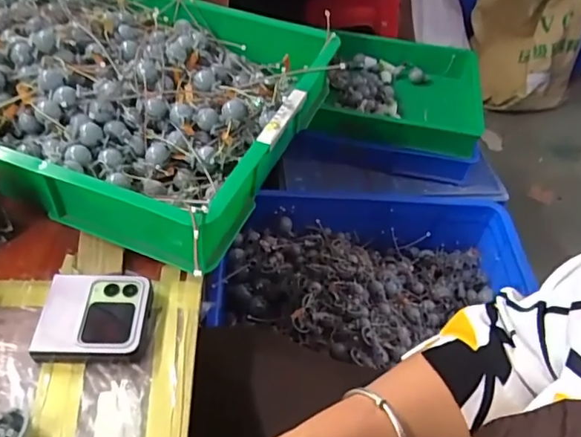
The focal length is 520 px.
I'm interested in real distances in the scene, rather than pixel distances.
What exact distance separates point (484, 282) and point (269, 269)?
0.480 metres

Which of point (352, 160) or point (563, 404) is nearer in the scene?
point (563, 404)

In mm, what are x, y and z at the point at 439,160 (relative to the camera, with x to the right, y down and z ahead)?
(358, -141, 1278)

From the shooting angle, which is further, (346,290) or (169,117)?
(346,290)

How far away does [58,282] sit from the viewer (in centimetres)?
45.7

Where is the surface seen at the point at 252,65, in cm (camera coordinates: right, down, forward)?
(-5.2, -21.0, 71.1)

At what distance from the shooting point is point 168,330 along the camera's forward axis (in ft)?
1.474

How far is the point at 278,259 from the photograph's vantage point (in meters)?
1.044

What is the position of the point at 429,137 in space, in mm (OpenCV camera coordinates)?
(327, -191, 1245)

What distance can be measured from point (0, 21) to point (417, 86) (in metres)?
1.208

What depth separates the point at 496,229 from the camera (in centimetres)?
117.2

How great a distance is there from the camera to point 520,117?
92.60 inches

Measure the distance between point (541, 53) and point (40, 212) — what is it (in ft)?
7.794

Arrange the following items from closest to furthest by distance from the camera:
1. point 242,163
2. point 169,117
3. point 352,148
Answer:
point 242,163 < point 169,117 < point 352,148

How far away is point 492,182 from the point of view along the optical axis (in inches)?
51.27

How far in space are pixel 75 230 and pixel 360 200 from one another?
0.720 metres

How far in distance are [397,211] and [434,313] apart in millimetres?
248

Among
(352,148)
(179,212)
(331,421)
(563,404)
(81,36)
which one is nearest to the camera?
(563,404)

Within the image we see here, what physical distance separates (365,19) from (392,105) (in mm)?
790

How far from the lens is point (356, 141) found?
1.251 m

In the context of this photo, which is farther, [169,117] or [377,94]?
[377,94]

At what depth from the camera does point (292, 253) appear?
1090 millimetres

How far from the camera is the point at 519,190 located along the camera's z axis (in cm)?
187.5
